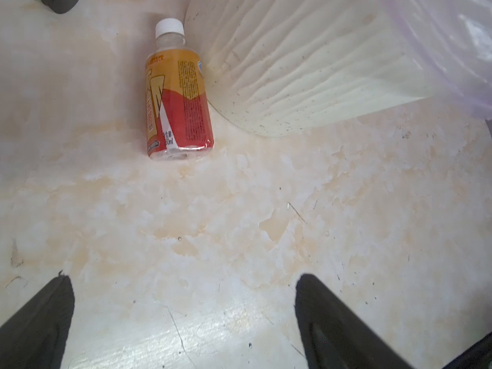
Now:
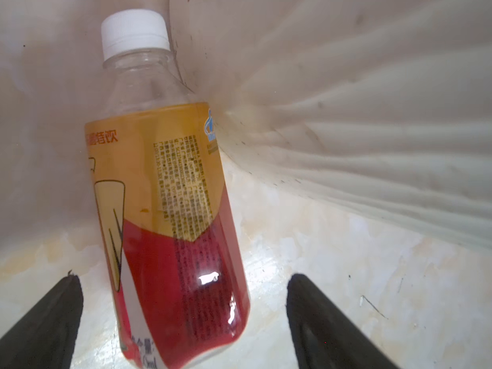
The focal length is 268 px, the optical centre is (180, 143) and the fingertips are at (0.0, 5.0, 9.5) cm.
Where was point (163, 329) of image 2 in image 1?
[176, 128]
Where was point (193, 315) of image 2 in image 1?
[188, 127]
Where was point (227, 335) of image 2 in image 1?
[202, 142]
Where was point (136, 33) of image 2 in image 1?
[169, 26]
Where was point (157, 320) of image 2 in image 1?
[174, 124]
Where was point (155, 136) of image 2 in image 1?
[179, 58]
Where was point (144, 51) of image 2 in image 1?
[172, 33]
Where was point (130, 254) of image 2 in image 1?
[165, 100]
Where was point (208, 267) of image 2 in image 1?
[196, 112]
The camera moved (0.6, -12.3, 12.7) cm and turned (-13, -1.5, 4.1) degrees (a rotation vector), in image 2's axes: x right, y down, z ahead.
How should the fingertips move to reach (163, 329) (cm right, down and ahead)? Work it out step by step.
Same point in image 1: (176, 128)
Lens distortion: small
Corrected for the turn = (176, 128) rotated by (13, 1.5, -4.1) degrees = (180, 65)
Shift in y = 65 - 329 = -264 px
Pixels from centre = 65 - 143 = -78 px
Depth = (focal length * move down - pixels from centre * move ahead) / shift = (268 * (-12.3) - (-78) * 12.7) / (-264) = (-3296.4 - (-990.6)) / (-264) = -2305.8 / (-264) = 8.7 cm
Right of the camera ≈ -0.6 cm
Down from the camera ≈ 5.7 cm
From the fingertips = (right, down, depth) - fingertips = (-0.6, 5.7, 8.7) - (0.0, 5.0, 9.5) = (-0.6, 0.7, -0.8) cm
Between the fingers? yes
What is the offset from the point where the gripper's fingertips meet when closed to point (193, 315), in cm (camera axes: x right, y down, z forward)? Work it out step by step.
Same point in image 1: (188, 127)
Lens distortion: small
Corrected for the turn = (188, 127) rotated by (13, 1.5, -4.1) degrees = (192, 63)
Shift in y = 63 - 315 = -252 px
Pixels from centre = 63 - 143 = -80 px
Depth = (focal length * move down - pixels from centre * move ahead) / shift = (268 * (-12.3) - (-80) * 12.7) / (-252) = (-3296.4 - (-1016)) / (-252) = -2280.4 / (-252) = 9.0 cm
Right of the camera ≈ 0.4 cm
Down from the camera ≈ 5.4 cm
From the fingertips = (right, down, depth) - fingertips = (0.4, 5.4, 9.0) - (0.0, 5.0, 9.5) = (0.4, 0.4, -0.5) cm
Between the fingers? yes
